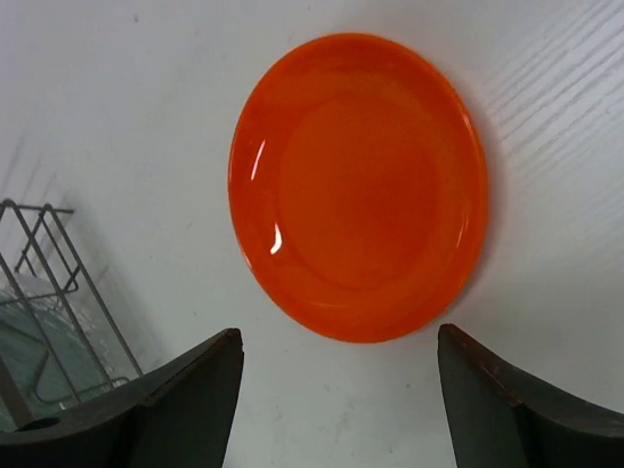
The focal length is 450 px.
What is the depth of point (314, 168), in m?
0.242
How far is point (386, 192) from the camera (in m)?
0.222
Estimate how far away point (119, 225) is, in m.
0.360
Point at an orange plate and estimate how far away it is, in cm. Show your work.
Position in the image: (359, 176)
Edges: (357, 34), (357, 341)
Size in the image = 341 − 34 = 307 px
Physical size ≈ 15.0 cm
Distance from the camera = focal length × physical size / size in the image = 450 × 15.0 / 307 = 22.0 cm
